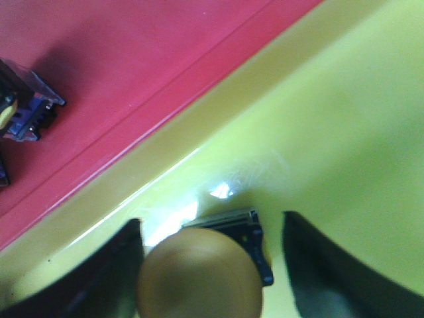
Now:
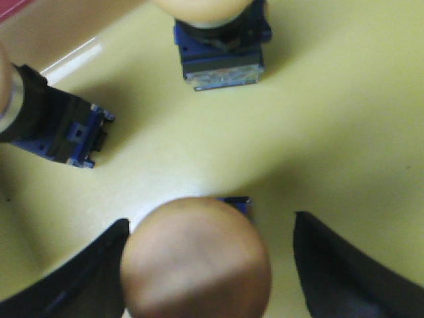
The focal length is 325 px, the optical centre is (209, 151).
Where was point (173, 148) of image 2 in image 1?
out of view
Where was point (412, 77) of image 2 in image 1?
[422, 266]
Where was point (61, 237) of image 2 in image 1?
out of view
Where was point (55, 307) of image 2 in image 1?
on the gripper
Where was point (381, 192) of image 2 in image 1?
out of view
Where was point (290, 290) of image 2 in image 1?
out of view
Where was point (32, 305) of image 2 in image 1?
on the gripper
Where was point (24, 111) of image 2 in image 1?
out of view
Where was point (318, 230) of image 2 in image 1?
on the gripper
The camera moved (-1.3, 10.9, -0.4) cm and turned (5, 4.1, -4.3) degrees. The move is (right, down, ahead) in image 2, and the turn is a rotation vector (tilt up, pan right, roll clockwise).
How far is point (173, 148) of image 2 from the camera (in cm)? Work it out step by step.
In image 1: out of view, so can't triangulate
Depth by eye ≈ 16.6 cm
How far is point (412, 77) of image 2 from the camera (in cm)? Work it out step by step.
In image 1: (422, 266)
Lens distortion: small
Without the rotation = (422, 266) rotated by (-5, -4.1, 4.3) degrees = (387, 308)
Disparity in y = 308 - 77 = 231 px
Pixels from centre = 308 - 151 = 157 px
Depth = (focal length × move down - pixels from centre × move ahead) / disparity = (325 × 10.9 - 157 × (-0.4)) / 231 = (3542.5 - (-62.8)) / 231 = 3605.3 / 231 = 15.6 cm
